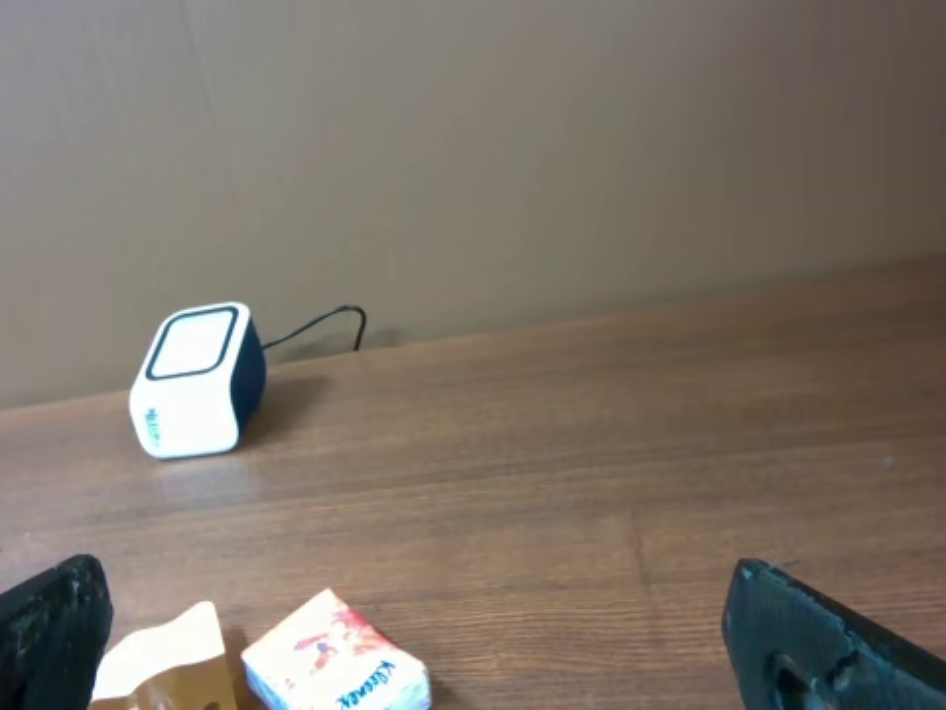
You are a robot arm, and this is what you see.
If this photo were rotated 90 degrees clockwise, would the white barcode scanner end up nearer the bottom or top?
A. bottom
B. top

B.

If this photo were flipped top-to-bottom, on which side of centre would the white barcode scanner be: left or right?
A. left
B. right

A.

